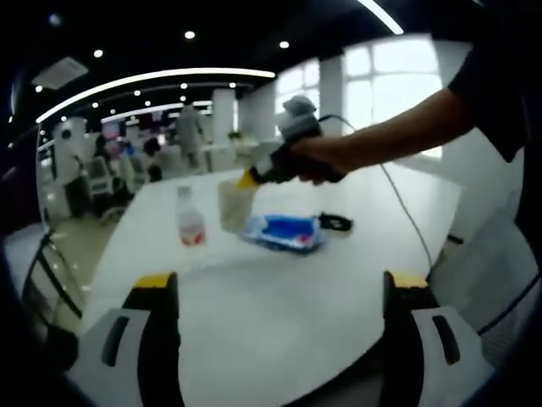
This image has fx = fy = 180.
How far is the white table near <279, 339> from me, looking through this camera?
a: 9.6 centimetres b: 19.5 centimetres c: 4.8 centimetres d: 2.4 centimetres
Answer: b
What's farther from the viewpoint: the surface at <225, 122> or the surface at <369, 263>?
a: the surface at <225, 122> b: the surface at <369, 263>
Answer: a
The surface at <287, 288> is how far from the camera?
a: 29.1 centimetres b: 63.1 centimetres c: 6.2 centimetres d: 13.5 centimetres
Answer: a
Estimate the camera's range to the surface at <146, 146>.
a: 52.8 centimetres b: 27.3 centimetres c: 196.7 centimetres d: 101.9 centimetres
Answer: c
